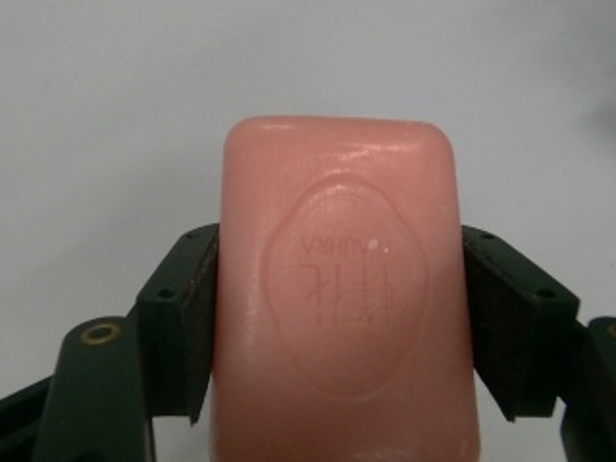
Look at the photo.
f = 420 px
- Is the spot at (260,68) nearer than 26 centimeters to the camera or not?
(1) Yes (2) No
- (1)
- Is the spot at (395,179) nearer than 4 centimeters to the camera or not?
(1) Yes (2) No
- (2)
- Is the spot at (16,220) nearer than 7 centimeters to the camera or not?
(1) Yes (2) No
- (2)
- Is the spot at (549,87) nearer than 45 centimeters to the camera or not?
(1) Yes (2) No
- (1)
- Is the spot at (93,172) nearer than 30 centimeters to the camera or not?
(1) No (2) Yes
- (2)
